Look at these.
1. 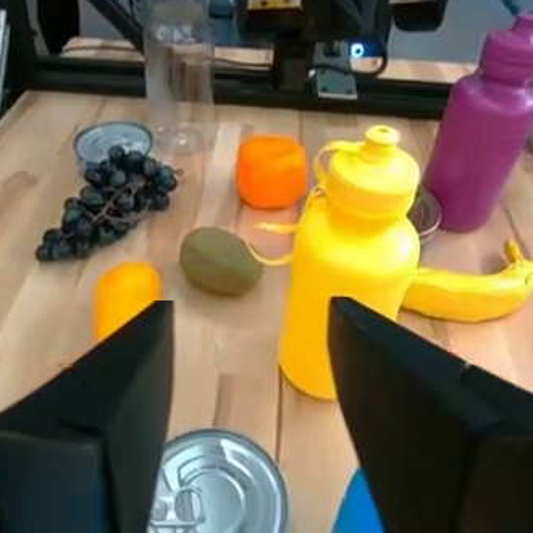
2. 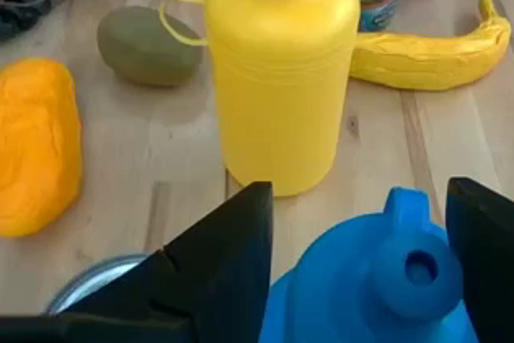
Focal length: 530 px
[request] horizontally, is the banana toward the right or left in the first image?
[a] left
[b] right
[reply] [b]
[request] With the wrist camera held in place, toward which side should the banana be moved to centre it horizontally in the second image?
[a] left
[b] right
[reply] [a]
